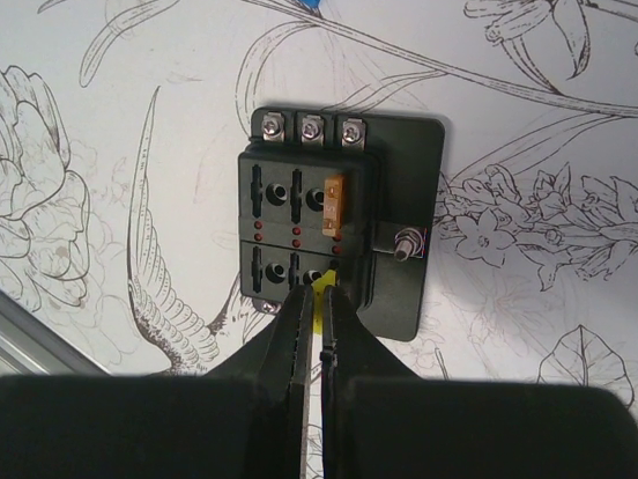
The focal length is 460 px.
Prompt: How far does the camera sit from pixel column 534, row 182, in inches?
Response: About 5.9 in

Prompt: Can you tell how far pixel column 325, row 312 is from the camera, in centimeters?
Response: About 11.8 cm

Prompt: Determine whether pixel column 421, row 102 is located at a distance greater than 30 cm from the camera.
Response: No

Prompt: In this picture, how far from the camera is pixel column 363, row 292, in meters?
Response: About 0.165 m

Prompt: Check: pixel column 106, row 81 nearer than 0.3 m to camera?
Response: Yes

